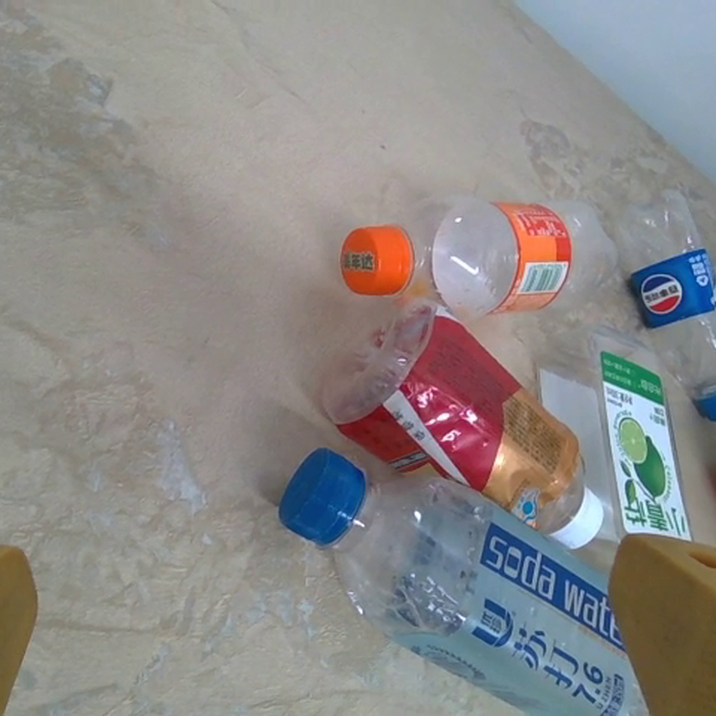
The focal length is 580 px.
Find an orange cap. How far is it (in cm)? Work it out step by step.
Position in the image: (375, 252)
Endpoints: (342, 260), (413, 260)
Size in pixels = 413 - 342 = 71 px
Real size ≈ 3.2 cm
Distance = focal length · real size / size in pixels = 580 · 3.2 / 71 = 26.1 cm
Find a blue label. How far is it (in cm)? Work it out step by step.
Position in the image: (673, 290)
Endpoints: (667, 260), (684, 318)
Size in pixels = √((684 - 667)² + (318 - 260)²) = 60 px
Real size ≈ 4.0 cm
Distance = focal length · real size / size in pixels = 580 · 4.0 / 60 = 38.7 cm
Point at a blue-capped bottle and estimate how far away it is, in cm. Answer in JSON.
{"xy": [667, 261], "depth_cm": 38.2}
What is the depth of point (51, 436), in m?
0.20
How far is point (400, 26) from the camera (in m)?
0.39
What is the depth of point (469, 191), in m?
0.36
